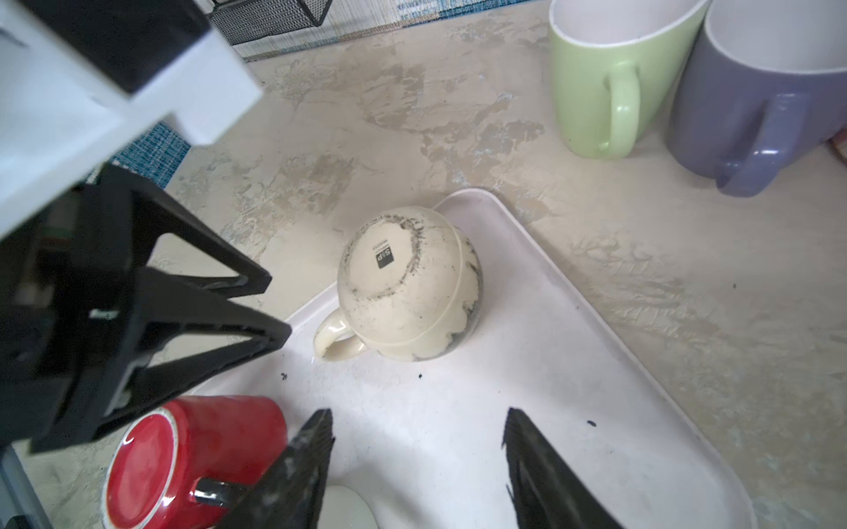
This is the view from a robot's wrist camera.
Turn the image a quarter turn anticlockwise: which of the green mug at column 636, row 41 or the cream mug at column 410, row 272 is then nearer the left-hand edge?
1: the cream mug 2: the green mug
2: the green mug
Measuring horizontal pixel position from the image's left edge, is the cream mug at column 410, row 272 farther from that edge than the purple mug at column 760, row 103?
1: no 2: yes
1: no
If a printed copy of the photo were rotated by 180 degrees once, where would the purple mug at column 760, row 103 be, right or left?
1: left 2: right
1: left
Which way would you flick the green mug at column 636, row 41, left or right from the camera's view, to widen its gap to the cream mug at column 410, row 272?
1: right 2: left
1: right
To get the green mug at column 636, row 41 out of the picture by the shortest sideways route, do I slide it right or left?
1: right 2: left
1: right
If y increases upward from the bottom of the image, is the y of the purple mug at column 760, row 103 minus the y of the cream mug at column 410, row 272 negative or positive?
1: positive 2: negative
1: positive
